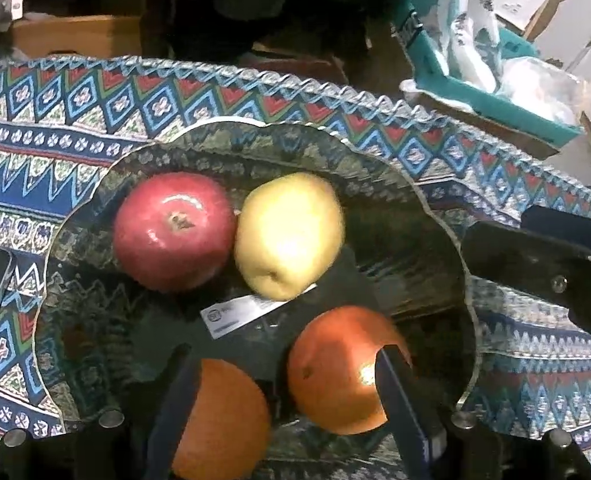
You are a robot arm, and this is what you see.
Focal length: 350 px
Find which of point (375, 32) and point (119, 260) lies farther from the camera.
point (375, 32)
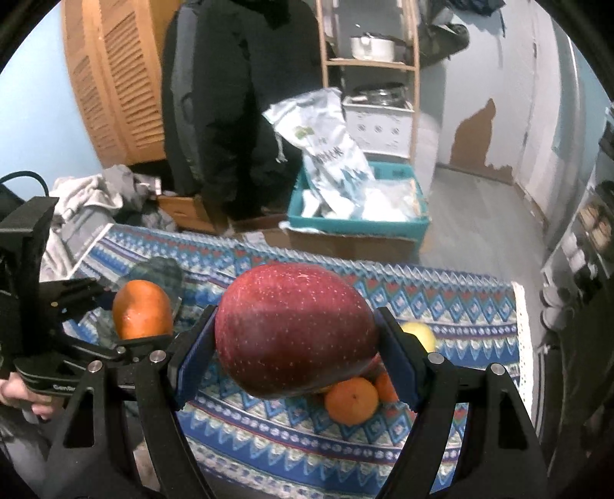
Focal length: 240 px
Find which of point (434, 225) and point (471, 156) lies farther from the camera.
point (471, 156)
